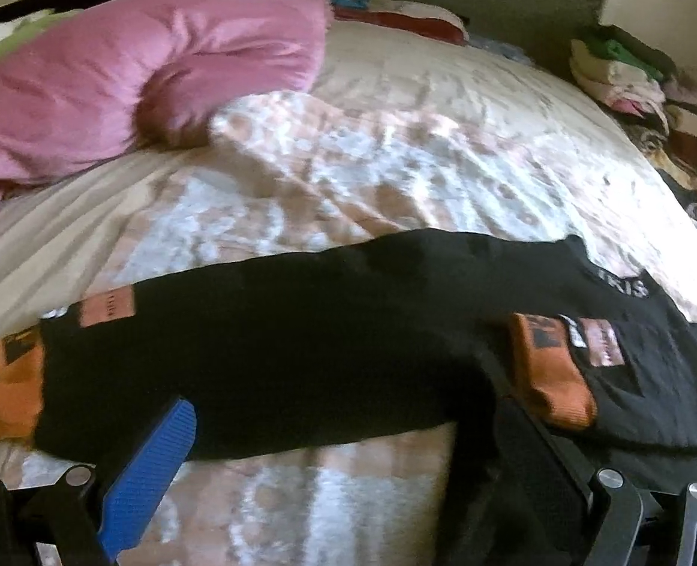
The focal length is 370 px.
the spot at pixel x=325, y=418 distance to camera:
0.19m
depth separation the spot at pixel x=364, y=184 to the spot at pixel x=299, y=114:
0.05m
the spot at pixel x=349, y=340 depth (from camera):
0.22m
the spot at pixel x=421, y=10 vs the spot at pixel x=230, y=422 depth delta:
1.10m
